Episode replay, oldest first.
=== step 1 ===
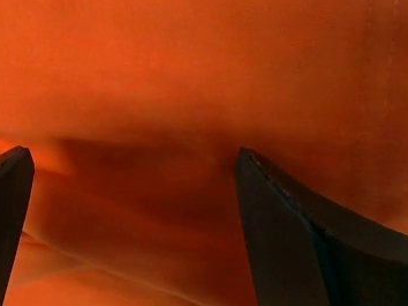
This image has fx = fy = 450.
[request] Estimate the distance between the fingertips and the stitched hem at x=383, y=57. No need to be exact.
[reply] 8cm.
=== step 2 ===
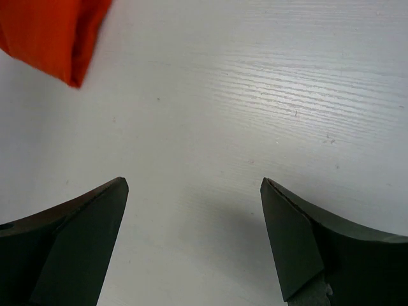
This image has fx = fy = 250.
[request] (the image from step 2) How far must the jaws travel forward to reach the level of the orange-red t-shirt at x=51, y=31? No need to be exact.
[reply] 21cm.
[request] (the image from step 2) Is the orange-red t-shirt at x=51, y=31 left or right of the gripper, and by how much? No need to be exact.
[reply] Left: 17cm.
